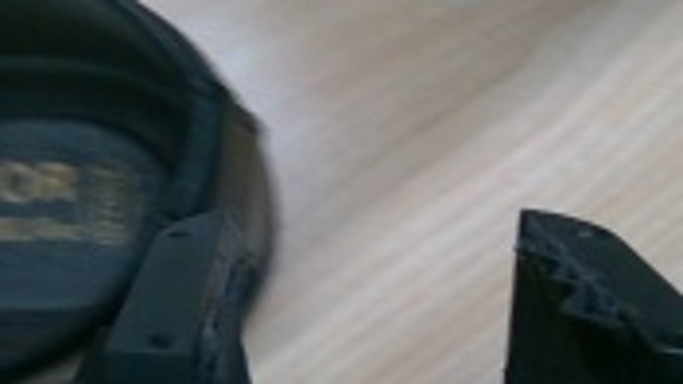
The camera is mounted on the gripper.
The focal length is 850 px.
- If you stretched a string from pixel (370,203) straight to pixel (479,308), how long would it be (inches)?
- about 1.7 inches
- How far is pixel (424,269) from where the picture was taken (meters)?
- about 0.235 meters
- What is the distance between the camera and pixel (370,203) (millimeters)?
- about 235 millimeters
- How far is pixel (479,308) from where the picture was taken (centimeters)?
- about 23.6 centimeters
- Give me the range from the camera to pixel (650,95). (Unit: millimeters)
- about 258 millimeters
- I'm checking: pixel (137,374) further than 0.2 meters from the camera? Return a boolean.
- false
